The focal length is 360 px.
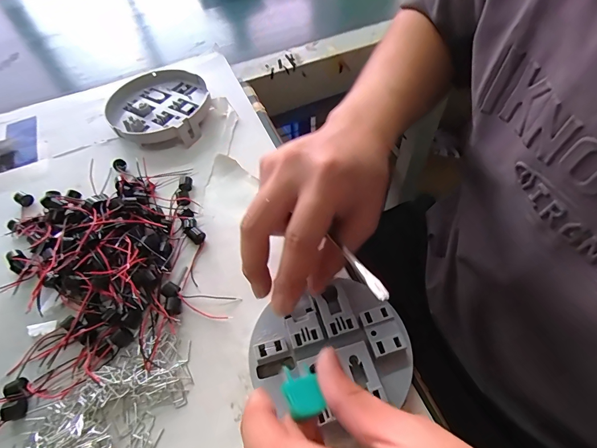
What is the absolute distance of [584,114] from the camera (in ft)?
0.603

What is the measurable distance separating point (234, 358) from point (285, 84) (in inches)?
12.92

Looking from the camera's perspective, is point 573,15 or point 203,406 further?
point 203,406

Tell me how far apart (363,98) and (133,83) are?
25.7cm

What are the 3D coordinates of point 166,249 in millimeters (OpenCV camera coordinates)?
(-106, 20, 285)

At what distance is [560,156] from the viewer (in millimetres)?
200

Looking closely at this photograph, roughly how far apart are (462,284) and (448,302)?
3.4cm

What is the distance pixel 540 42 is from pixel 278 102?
11.78 inches

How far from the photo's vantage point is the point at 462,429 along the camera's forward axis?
0.328 m

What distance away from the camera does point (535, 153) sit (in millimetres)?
217

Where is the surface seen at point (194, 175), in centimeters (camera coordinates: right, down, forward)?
(-9.8, -4.5, 33.3)

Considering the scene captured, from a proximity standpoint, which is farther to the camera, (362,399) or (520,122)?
(520,122)

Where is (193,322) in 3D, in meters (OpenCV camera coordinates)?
(-0.076, 0.072, 0.258)

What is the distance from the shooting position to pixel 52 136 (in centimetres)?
37.4

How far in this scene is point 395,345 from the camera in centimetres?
22.1

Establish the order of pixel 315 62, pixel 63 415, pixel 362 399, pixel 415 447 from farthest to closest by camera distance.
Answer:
1. pixel 315 62
2. pixel 63 415
3. pixel 362 399
4. pixel 415 447

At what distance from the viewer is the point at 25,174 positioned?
13.59 inches

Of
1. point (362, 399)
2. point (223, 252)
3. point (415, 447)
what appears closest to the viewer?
point (415, 447)

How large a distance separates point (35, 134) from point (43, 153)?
0.042m

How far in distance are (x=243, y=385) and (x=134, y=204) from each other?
0.541ft

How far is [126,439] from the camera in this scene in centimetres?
21.9

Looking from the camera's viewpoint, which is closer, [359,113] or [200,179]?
[359,113]

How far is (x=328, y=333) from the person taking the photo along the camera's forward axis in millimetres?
228
